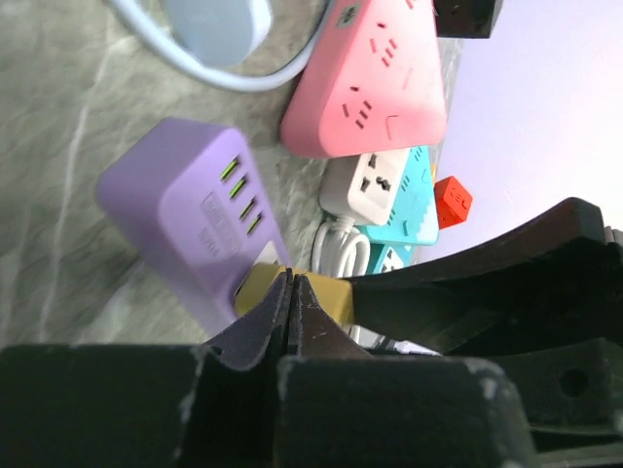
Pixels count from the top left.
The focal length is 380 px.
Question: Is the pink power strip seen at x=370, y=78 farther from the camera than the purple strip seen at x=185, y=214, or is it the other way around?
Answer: pink power strip

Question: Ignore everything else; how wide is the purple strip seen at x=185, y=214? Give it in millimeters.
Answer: 67

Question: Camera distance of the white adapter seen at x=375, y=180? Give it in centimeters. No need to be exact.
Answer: 28

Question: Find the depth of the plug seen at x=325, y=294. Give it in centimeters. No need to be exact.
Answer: 16

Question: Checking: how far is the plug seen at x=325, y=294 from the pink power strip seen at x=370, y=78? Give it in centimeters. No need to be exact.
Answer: 13

